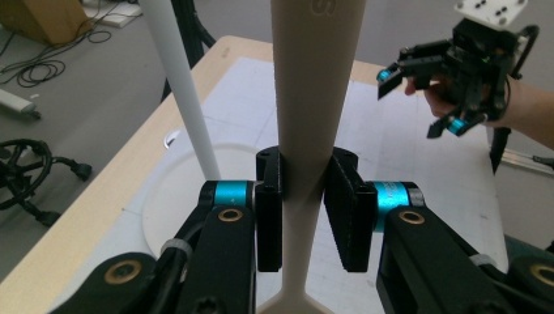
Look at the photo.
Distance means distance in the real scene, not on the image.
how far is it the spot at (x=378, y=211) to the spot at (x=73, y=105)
1.739 m

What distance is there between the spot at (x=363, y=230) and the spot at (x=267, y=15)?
2.193 m

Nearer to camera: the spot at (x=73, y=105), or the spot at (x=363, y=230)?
The spot at (x=363, y=230)

